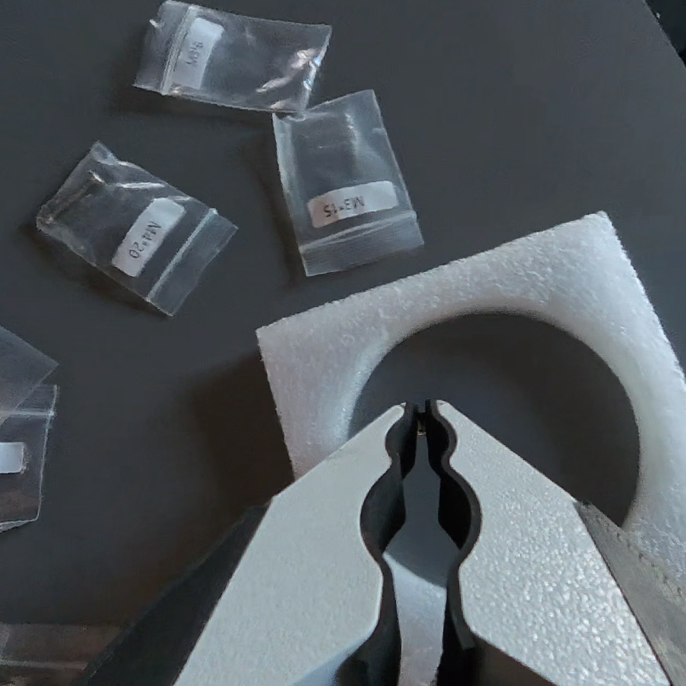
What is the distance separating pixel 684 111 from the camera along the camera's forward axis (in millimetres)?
186

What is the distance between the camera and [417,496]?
0.152m

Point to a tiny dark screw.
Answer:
(419, 425)

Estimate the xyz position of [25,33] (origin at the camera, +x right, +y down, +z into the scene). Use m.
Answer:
(-0.114, -0.109, 0.249)

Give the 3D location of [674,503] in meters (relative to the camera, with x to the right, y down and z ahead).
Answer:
(0.093, 0.045, 0.124)

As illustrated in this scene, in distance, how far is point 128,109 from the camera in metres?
0.228

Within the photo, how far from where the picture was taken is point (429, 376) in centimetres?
16.4

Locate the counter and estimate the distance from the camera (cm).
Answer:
(480, 36), 21.2 cm

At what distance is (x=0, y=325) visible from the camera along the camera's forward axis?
8.03 inches

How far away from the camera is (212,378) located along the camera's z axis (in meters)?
0.182

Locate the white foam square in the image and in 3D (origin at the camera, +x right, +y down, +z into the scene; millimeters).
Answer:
[672,421], at (95, 23, 132)

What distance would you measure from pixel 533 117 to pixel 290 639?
19.2cm

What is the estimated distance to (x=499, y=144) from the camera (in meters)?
0.194

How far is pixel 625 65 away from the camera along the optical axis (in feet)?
0.646
